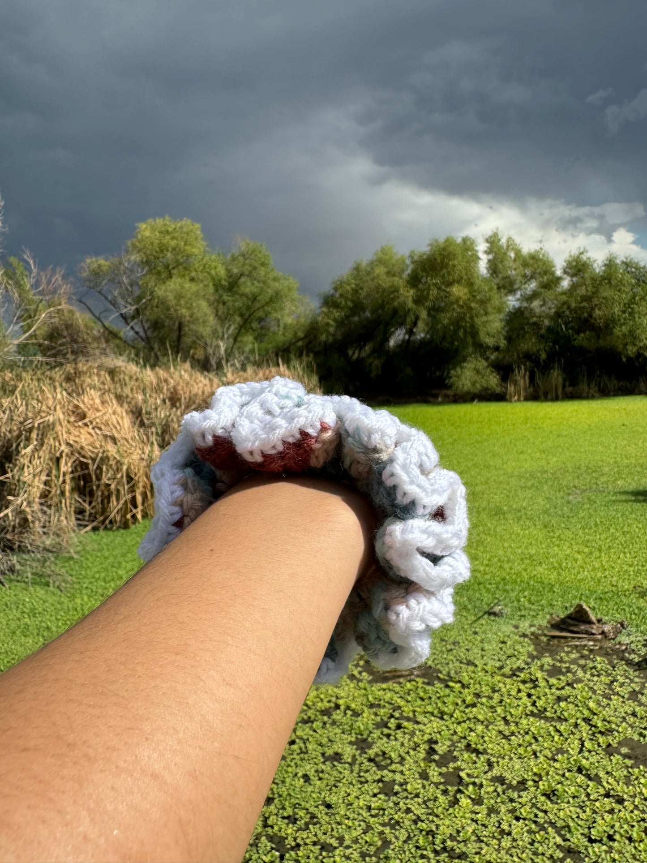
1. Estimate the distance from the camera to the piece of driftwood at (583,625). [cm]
Approximately 448cm
